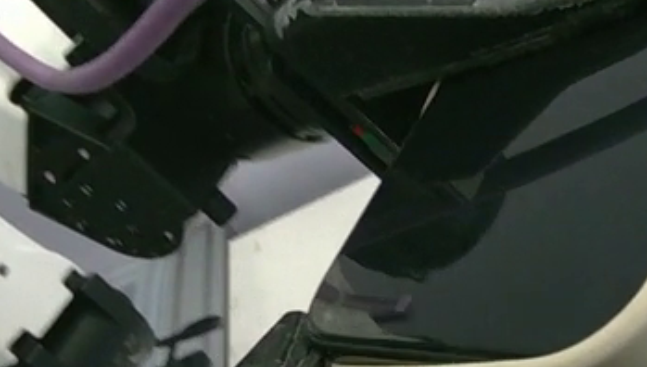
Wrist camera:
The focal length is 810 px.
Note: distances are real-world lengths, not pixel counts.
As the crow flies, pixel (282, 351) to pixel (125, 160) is 16.9 centimetres.
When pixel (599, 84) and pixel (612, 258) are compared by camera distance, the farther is pixel (599, 84).
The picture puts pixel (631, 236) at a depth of 8.3 centimetres.
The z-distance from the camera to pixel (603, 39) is 11.4 centimetres.
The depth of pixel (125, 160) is 27.8 centimetres.
